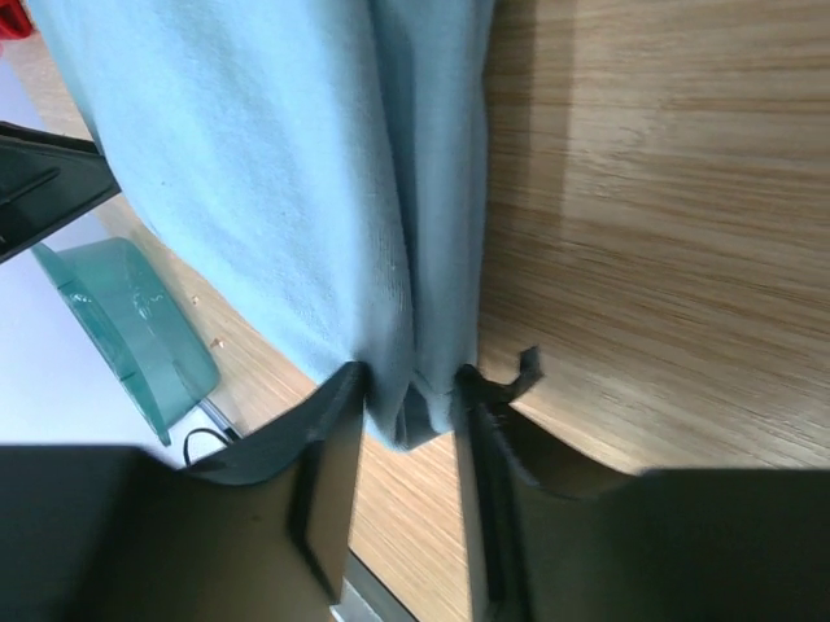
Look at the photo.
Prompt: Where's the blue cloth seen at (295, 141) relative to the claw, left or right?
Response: Left, I think.

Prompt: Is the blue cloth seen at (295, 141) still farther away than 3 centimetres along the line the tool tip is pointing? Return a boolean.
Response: true

